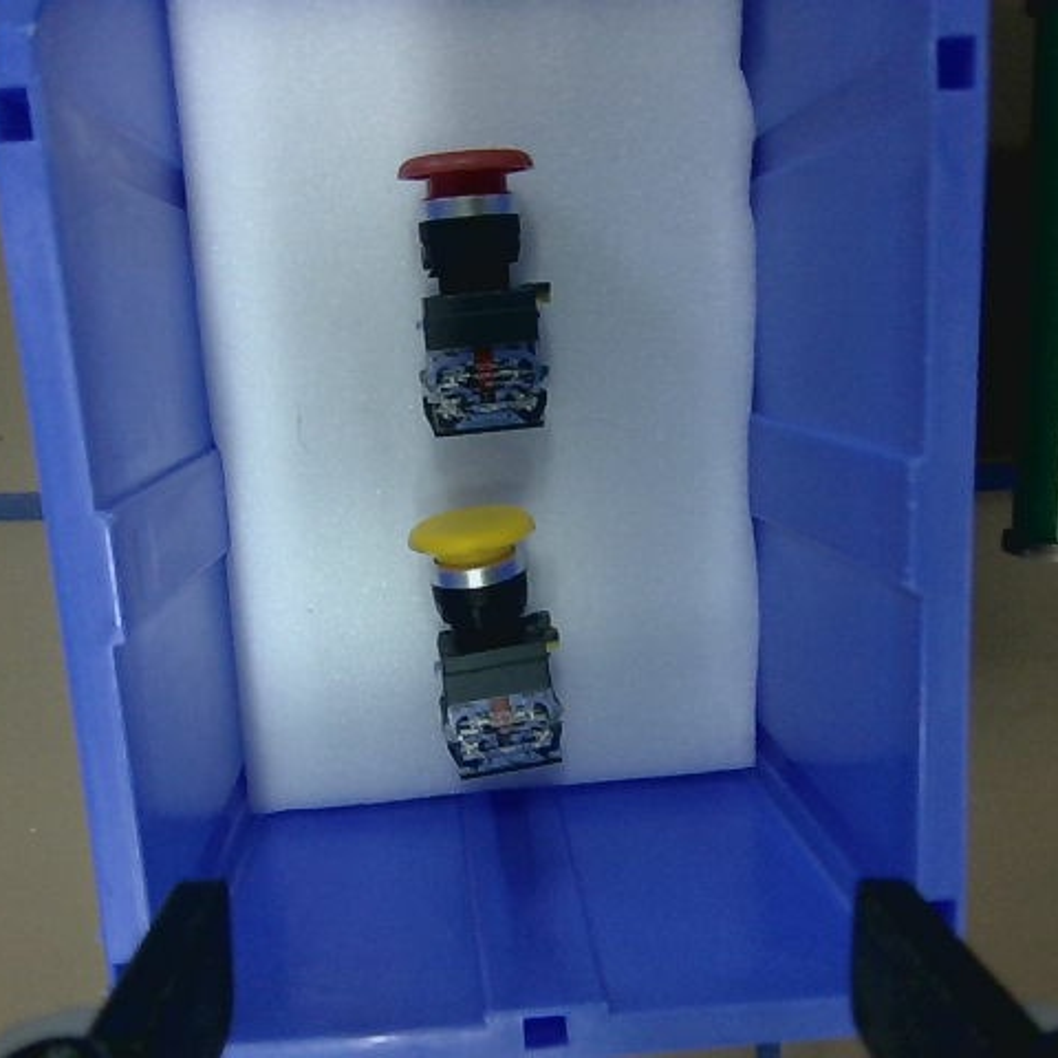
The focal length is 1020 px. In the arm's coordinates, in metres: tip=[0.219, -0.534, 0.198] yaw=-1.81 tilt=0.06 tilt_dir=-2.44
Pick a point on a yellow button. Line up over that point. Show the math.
Yellow button: pixel (468, 538)
Going straight down, the gripper lands at: (493, 653)
Offset right in the image ~ -0.007 m
Offset up in the image ~ 0.035 m
Image right, in the arm's axes = (cos(yaw), sin(yaw)) = (cos(-1.81), sin(-1.81)) = (-0.237, -0.972)
Image up, in the arm's axes = (-sin(yaw), cos(yaw)) = (0.972, -0.237)
Move = offset right * image right + offset up * image up = -0.007 * (-0.237, -0.972) + 0.035 * (0.972, -0.237) = (0.036, -0.001) m
Target = tip + move = (0.219, -0.534) + (0.036, -0.001) = (0.255, -0.535) m
Length of the move = sqrt(0.036**2 + (-0.001)**2) = 0.036 m
Lined up before the move (within 0.02 m)? 0.036 >= 0.02, so no
